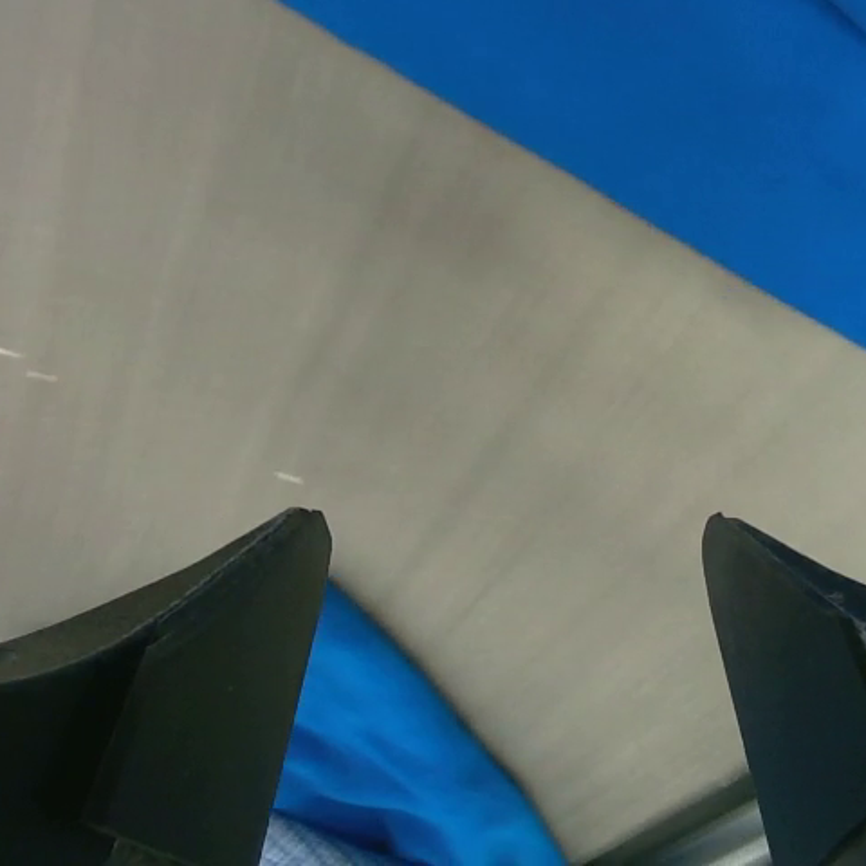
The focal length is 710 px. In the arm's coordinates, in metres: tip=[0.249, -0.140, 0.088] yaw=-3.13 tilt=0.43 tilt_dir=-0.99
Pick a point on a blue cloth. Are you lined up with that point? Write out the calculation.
Blue cloth: at (386, 774)
Spot straight below the gripper: (578, 372)
Offset right in the image ≈ -0.076 m
Offset up in the image ≈ -0.198 m
Image right, in the arm's axes = (cos(yaw), sin(yaw)) = (cos(-3.13), sin(-3.13)) = (-1.000, -0.012)
Image up, in the arm's axes = (-sin(yaw), cos(yaw)) = (0.012, -1.000)
Move = offset right × image right + offset up × image up = -0.076 × (-1.000, -0.012) + (-0.198) × (0.012, -1.000) = (0.074, 0.199) m
New position = tip + move = (0.249, -0.140) + (0.074, 0.199) = (0.323, 0.059) m
Distance to move = √(0.074² + 0.199²) = 0.212 m
Lined up (within 0.02 m)? 0.212 ≥ 0.02, so no
